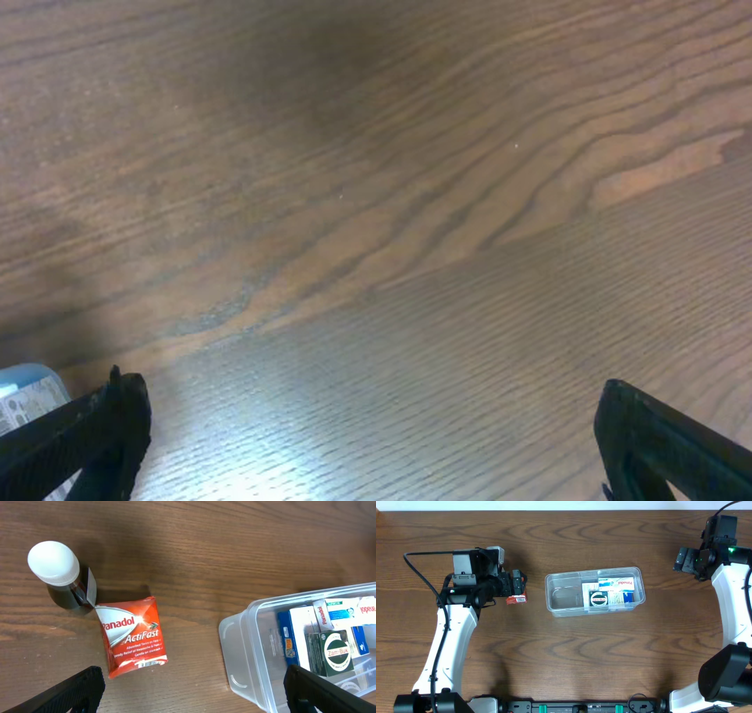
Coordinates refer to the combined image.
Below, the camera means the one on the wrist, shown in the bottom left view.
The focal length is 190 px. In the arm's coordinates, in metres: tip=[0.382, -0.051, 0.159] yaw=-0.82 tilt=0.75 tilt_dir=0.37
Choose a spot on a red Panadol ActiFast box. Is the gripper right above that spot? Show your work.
Red Panadol ActiFast box: pixel (130, 637)
Going straight down, the gripper lands at: (150, 662)
Offset right in the picture ≈ -0.023 m
Offset up in the picture ≈ 0.025 m
Picture right, in the arm's axes = (cos(yaw), sin(yaw)) = (cos(-0.82), sin(-0.82)) = (0.682, -0.731)
Picture up, in the arm's axes = (-sin(yaw), cos(yaw)) = (0.731, 0.682)
Move = offset right · picture right + offset up · picture up = -0.023 · (0.682, -0.731) + 0.025 · (0.731, 0.682) = (0.003, 0.034) m
Target = tip + move = (0.382, -0.051) + (0.003, 0.034) = (0.385, -0.017) m
Length of the move = √(0.003² + 0.034²) = 0.034 m
Lined up (within 0.02 m)? 0.034 ≥ 0.02, so no
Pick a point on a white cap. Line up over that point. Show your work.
White cap: pixel (54, 567)
Going straight down, the gripper lands at: (150, 662)
Offset right in the picture ≈ -0.083 m
Offset up in the picture ≈ 0.069 m
Picture right, in the arm's axes = (cos(yaw), sin(yaw)) = (cos(-0.82), sin(-0.82)) = (0.682, -0.731)
Picture up, in the arm's axes = (-sin(yaw), cos(yaw)) = (0.731, 0.682)
Move = offset right · picture right + offset up · picture up = -0.083 · (0.682, -0.731) + 0.069 · (0.731, 0.682) = (-0.006, 0.108) m
Target = tip + move = (0.382, -0.051) + (-0.006, 0.108) = (0.376, 0.057) m
Length of the move = √((-0.006)² + 0.108²) = 0.108 m
Lined up before the move (within 0.02 m)? 0.108 ≥ 0.02, so no
